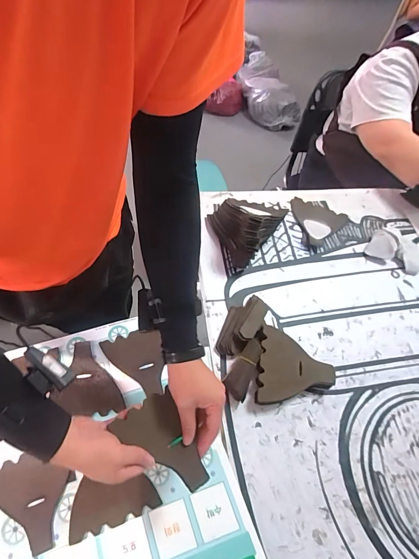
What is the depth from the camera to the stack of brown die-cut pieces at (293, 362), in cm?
63.4
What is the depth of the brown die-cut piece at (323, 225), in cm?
83.3
